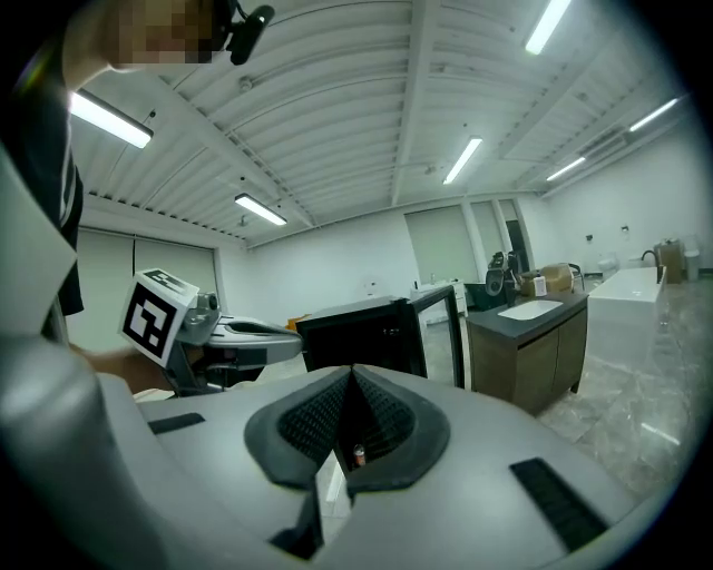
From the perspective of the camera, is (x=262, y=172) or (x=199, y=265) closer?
(x=262, y=172)

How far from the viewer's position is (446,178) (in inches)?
100.55

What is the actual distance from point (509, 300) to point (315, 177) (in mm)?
2910

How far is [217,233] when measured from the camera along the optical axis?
308.5cm

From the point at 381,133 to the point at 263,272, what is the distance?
386.7cm

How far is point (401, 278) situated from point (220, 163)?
3.789m

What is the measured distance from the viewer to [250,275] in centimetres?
397.6

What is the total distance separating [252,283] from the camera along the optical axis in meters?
3.969

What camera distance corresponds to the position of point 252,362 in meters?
0.148

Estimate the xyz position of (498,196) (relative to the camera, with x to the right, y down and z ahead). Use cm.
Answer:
(405.7, -242.6, 364.5)

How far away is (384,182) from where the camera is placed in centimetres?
295.7

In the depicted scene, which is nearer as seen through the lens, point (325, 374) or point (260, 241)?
point (325, 374)

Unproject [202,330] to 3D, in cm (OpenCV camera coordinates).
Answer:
(-15.3, 4.9, 13.0)

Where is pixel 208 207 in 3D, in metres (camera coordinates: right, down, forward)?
(-2.504, -1.260, 2.188)

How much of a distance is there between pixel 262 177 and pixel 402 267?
317.3 cm

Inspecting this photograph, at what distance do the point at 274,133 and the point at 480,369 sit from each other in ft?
9.454

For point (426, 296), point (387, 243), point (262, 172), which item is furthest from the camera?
point (387, 243)

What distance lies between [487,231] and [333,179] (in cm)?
408.6

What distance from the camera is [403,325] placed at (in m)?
0.497

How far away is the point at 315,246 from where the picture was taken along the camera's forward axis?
3.900 metres

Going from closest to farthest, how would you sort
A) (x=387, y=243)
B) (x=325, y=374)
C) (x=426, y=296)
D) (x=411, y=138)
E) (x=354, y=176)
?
(x=325, y=374), (x=426, y=296), (x=411, y=138), (x=354, y=176), (x=387, y=243)

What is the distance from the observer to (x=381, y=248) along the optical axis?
12.435 ft

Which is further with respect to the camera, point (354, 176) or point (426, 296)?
point (354, 176)
